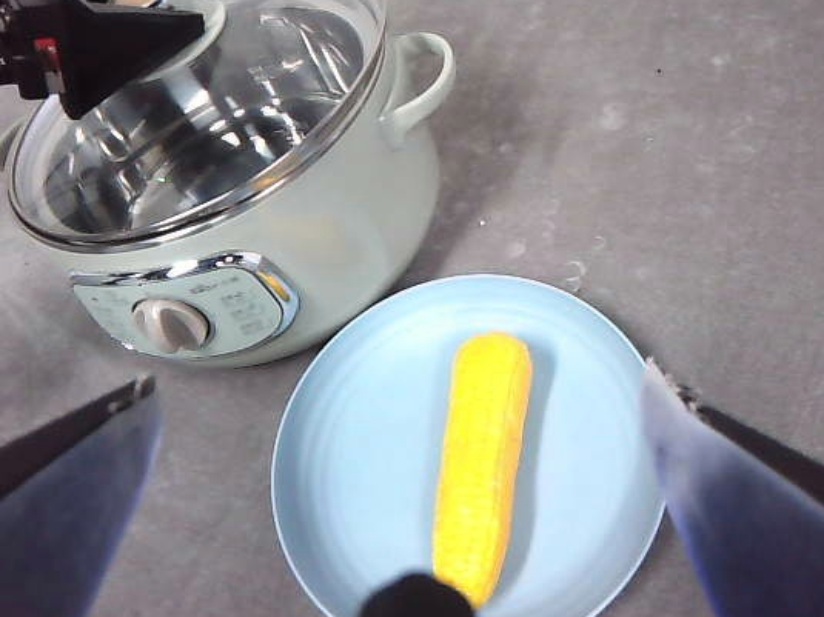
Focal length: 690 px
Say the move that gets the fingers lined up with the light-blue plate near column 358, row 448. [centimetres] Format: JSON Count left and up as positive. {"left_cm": 2.6, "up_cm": -16.1}
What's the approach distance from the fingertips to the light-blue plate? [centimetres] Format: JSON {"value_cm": 20.2}
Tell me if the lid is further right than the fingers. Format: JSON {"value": false}
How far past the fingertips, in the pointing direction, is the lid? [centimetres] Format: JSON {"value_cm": 39.1}
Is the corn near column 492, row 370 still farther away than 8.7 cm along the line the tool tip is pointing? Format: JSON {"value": true}
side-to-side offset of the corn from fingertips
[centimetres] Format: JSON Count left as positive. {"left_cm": -4.3}
